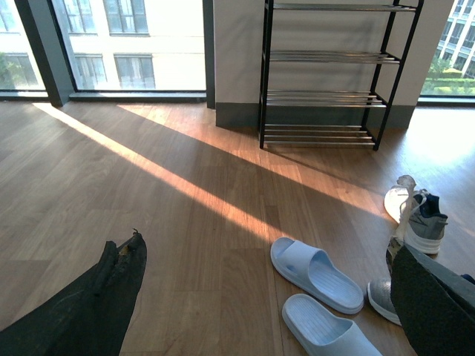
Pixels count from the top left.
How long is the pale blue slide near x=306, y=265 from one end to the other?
around 0.234 m
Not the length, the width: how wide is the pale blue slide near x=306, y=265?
around 0.095 m
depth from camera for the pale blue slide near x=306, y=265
around 0.666 m
